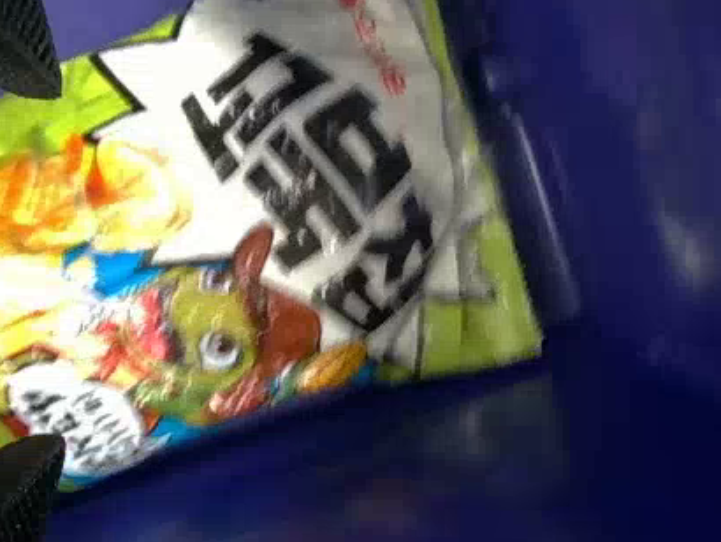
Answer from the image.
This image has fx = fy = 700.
| the snack bag at 276,197 depth estimate | 21.9 cm |
| distance camera to the spot at pixel 162,384 | 22.2 cm |
| depth of the spot at pixel 139,50 | 22.6 cm |
| the spot at pixel 317,409 or the spot at pixel 394,157 in front | the spot at pixel 394,157 |
| the spot at pixel 262,307 depth (from camera) | 22.2 cm |
